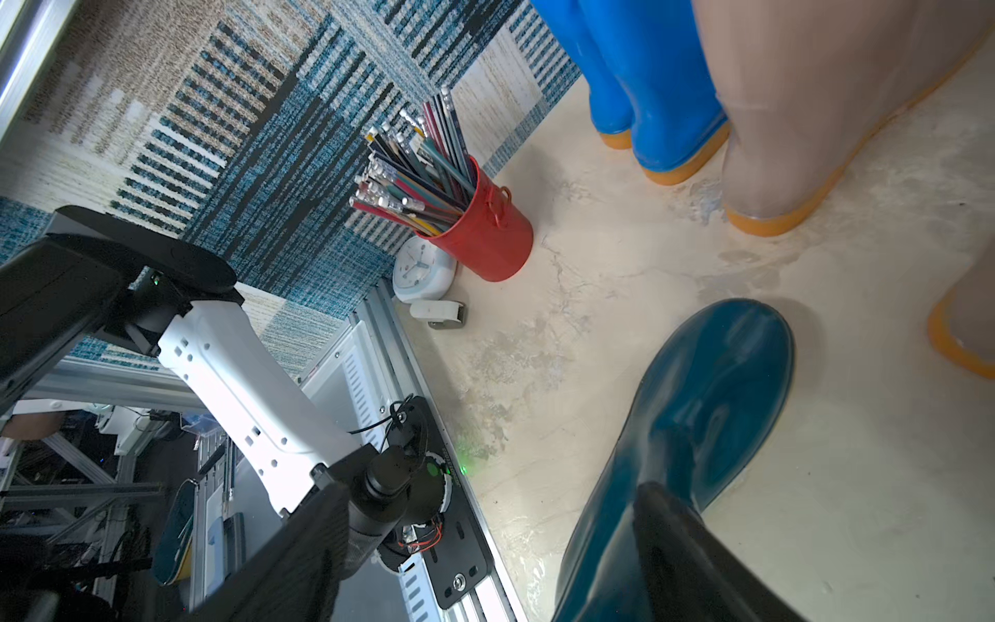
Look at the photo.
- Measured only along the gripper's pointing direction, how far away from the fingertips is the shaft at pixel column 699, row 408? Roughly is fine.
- Around 13 centimetres.
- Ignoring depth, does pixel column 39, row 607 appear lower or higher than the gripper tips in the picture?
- Lower.
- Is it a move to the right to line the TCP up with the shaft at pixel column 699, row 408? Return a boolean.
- True
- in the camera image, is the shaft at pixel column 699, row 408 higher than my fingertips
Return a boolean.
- True.
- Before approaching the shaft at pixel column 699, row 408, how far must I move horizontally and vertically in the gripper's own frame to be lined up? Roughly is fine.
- Right: 14 centimetres / down: 8 centimetres.
